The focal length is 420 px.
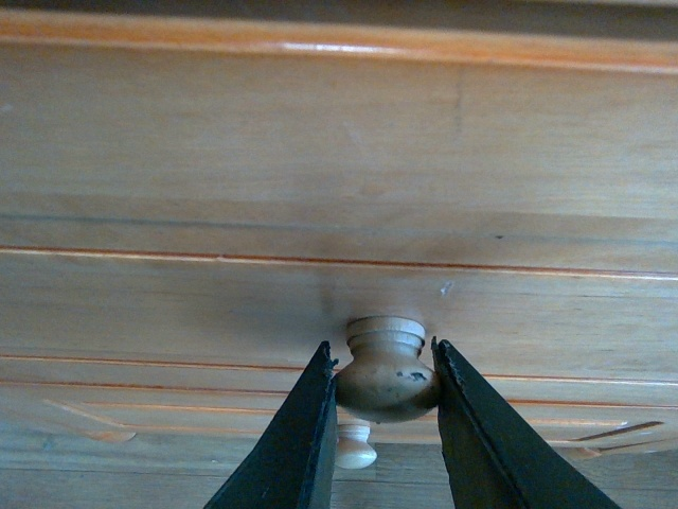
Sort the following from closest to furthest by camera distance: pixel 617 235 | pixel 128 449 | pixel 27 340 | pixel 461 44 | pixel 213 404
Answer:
pixel 461 44
pixel 617 235
pixel 27 340
pixel 213 404
pixel 128 449

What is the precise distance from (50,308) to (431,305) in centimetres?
7.8

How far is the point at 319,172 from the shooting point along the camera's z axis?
0.053 m

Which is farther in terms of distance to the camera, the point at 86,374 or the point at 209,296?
the point at 86,374

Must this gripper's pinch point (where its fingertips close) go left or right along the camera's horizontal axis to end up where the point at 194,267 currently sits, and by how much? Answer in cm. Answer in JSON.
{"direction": "left", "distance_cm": 3.2}

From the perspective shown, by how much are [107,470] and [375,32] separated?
0.454 metres

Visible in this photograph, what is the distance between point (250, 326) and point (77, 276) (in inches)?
1.40

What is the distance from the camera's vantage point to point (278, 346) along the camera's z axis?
0.350 ft

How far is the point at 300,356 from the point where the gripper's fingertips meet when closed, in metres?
0.024

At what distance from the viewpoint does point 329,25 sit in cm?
3.8

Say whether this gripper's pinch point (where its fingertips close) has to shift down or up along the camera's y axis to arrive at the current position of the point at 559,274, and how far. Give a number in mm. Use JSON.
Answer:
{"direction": "up", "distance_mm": 20}

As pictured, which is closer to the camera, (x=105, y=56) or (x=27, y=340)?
(x=105, y=56)

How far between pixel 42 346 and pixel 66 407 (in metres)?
0.124

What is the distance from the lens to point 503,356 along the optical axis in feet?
0.359

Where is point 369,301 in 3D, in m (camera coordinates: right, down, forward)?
(0.006, 0.008, 0.083)

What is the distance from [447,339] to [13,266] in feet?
0.291

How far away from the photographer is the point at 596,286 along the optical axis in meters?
0.073

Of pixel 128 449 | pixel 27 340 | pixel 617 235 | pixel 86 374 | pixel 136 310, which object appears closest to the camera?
pixel 617 235

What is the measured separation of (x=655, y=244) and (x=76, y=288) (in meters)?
0.098

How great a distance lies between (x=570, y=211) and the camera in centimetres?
5.7

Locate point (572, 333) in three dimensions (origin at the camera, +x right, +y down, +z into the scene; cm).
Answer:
(5.1, 1.6, 9.2)

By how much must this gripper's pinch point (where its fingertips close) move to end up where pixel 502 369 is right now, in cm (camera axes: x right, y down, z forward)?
(3.9, 0.9, 2.0)

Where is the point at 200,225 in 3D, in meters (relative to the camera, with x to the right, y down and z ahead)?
(-0.020, -0.005, 0.062)

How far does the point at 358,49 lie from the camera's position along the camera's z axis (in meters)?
0.039

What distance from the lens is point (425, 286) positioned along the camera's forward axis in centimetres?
7.6

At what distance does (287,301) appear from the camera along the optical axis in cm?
8.3
